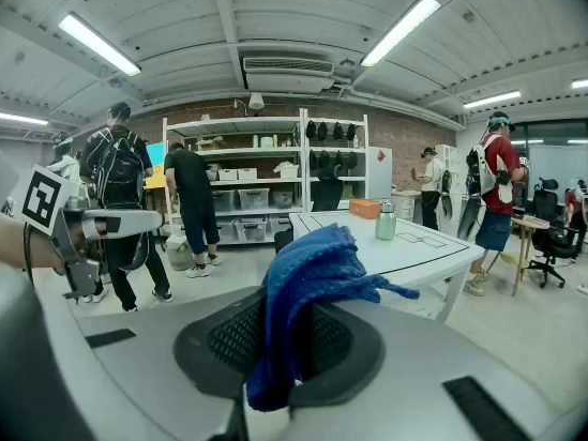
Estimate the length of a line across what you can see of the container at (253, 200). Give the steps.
Real span ≈ 37.3 cm
Edges: (240, 199), (267, 199)
Span in the image = 267 − 240 = 27 px
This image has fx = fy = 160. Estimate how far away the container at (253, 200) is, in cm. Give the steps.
Depth = focal length × real span / span in the image = 160 × 37.3 / 27 = 221.0 cm
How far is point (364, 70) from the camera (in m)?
1.928
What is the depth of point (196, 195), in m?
1.555
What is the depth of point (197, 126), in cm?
204.6
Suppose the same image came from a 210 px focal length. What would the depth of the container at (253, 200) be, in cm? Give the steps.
Depth = focal length × real span / span in the image = 210 × 37.3 / 27 = 290.1 cm
